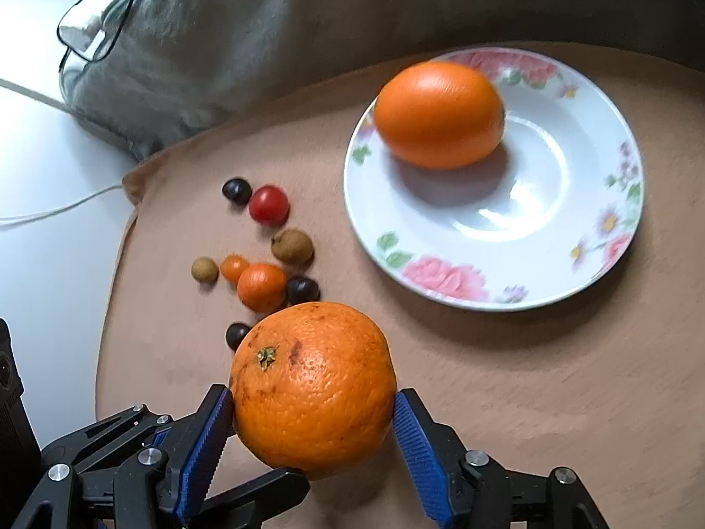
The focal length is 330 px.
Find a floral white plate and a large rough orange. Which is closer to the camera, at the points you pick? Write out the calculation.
Floral white plate: pixel (546, 224), depth: about 13.5 cm
Large rough orange: pixel (313, 385), depth: about 10.5 cm
Depths: 10.5 < 13.5
Closer to the camera: large rough orange
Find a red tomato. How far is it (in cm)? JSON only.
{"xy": [268, 204], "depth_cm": 24.3}
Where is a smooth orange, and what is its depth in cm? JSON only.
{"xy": [438, 112], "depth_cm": 13.2}
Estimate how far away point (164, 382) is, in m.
0.319
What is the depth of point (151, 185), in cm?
43.1
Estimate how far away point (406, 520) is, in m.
0.153
